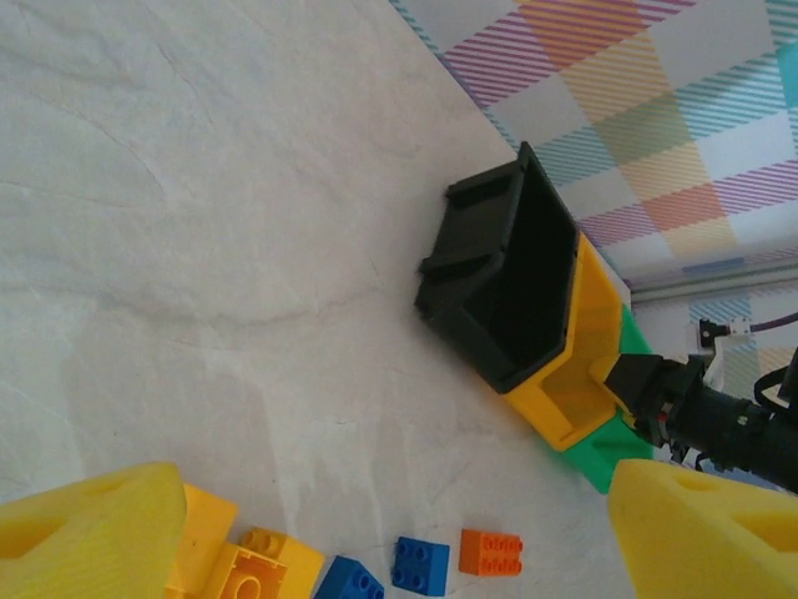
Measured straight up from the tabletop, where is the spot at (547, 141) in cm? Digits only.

2.4

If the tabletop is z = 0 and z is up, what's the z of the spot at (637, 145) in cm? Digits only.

11.1

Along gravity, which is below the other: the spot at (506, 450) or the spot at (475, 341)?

spot at (506, 450)

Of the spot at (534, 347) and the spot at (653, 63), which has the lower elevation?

spot at (534, 347)

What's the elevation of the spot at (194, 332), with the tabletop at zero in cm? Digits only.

0.0

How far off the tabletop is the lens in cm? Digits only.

24.8

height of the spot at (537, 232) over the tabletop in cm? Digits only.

5.5

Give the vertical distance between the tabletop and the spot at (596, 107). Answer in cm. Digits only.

9.3

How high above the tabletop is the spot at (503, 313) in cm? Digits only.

3.6

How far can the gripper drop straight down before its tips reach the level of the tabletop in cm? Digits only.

18.3

